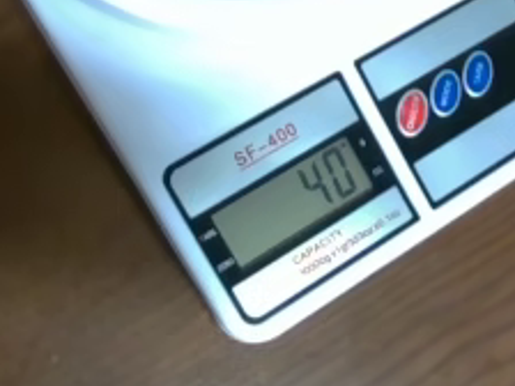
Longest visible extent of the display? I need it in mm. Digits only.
51
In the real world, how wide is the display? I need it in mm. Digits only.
18
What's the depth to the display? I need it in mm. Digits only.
237
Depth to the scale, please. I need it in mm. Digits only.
237
